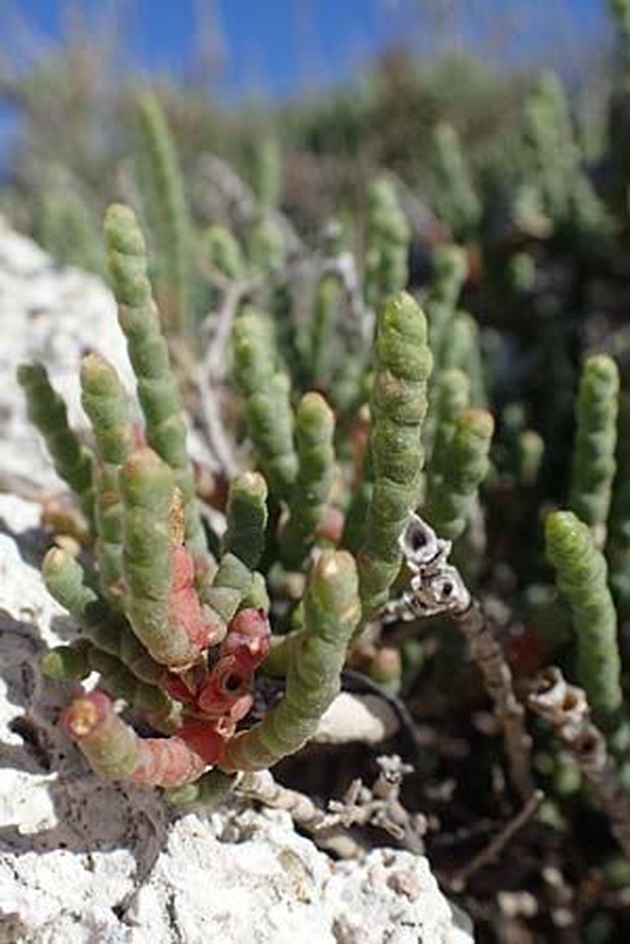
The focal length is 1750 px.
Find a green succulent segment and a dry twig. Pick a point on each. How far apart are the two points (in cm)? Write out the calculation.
Green succulent segment: at (152, 361), depth ≈ 20.2 cm
Dry twig: at (473, 626), depth ≈ 20.4 cm
Gap in the image plane ≈ 4.8 cm
Depth gap = 20.4 - 20.2 = 0.2 cm
Straight-line distance = √(gap in the image plane² + depth gap²) = √(4.8² + 0.2²) = 4.8 cm
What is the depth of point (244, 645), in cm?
17.7
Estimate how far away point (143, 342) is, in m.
0.201
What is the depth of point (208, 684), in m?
0.179
